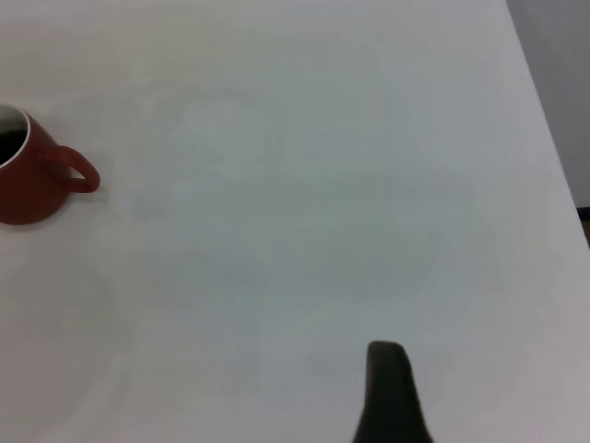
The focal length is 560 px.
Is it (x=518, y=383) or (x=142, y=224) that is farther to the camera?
(x=142, y=224)

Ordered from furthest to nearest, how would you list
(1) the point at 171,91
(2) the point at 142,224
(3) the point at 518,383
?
(1) the point at 171,91 > (2) the point at 142,224 > (3) the point at 518,383

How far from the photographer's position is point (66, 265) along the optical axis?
52.4cm

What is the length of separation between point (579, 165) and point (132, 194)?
862mm

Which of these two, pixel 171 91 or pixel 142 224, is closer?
pixel 142 224

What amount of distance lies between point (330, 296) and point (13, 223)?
30.9cm

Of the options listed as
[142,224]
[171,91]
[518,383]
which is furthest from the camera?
[171,91]

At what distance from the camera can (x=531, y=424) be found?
44.4cm

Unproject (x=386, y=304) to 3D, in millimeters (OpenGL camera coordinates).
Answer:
(85, -69, -495)

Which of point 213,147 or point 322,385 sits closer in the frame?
point 322,385

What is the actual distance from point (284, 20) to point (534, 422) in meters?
0.494

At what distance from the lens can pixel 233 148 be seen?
0.580m

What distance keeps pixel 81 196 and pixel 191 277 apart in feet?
0.480

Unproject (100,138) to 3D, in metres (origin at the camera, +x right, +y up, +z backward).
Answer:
(-0.199, 0.092, -0.592)

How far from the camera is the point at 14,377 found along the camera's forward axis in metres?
0.476

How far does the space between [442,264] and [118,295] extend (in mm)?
294

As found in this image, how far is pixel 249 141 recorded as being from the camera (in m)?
0.583

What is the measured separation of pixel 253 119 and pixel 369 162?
132 millimetres

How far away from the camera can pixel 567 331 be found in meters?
0.478

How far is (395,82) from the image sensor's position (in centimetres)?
61.4

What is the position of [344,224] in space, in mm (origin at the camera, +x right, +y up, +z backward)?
(52, 1, -533)

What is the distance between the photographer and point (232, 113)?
60.1 centimetres

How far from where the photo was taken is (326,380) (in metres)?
0.465
